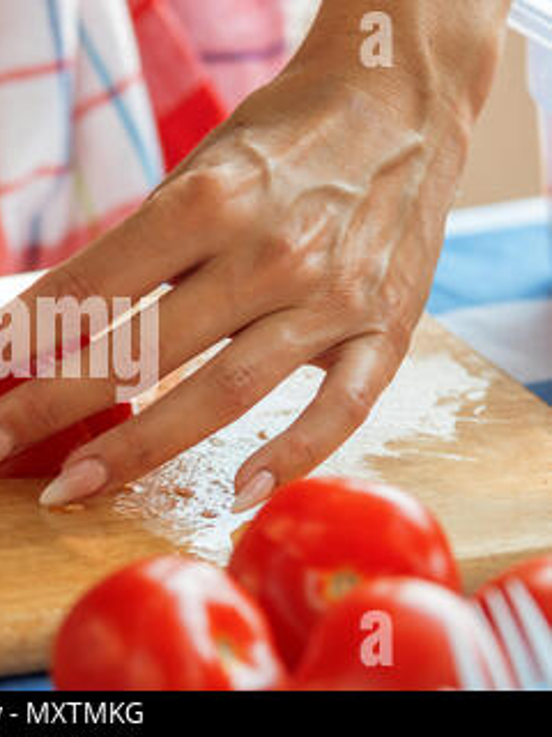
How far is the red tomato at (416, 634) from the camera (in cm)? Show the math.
Edges: (295, 676), (511, 676)
True span ≈ 4.4 cm
Span in the image = 511 - 295 = 216 px
Focal length ≈ 2850 px
Distance from the camera = focal length × true span / span in the image = 2850 × 4.4 / 216 = 58.1 cm
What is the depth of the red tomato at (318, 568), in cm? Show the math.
Edges: (249, 594), (429, 509)
True span ≈ 4.4 cm
Span in the image = √((429 - 249)² + (594 - 509)²) = 199 px
Distance from the camera = focal length × true span / span in the image = 2850 × 4.4 / 199 = 63.0 cm
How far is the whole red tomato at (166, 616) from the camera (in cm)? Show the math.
Edges: (49, 664), (283, 664)
True span ≈ 4.8 cm
Span in the image = 283 - 49 = 234 px
Distance from the camera = focal length × true span / span in the image = 2850 × 4.8 / 234 = 58.5 cm
